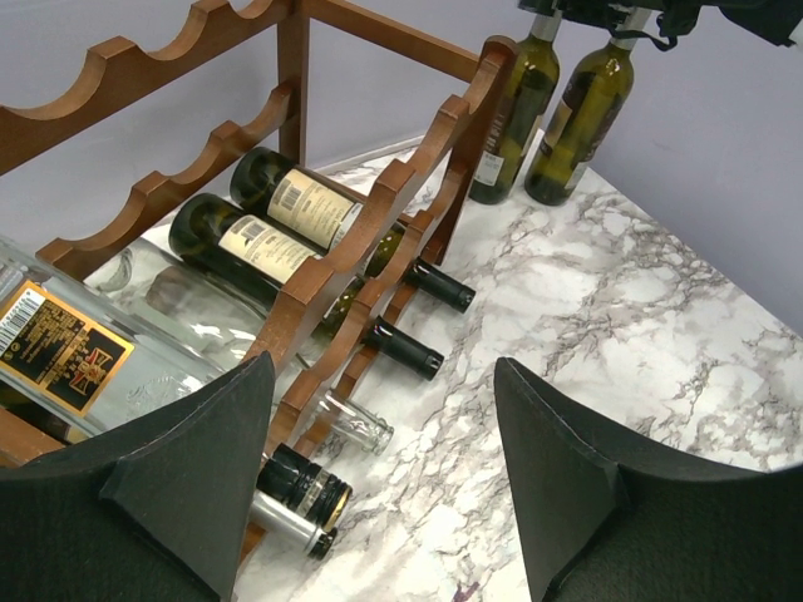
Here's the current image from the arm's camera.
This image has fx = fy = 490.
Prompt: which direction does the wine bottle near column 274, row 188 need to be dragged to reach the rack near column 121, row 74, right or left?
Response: Left

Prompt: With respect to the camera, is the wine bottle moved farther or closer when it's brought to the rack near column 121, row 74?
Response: Closer

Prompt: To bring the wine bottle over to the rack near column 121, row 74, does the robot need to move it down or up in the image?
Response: Up

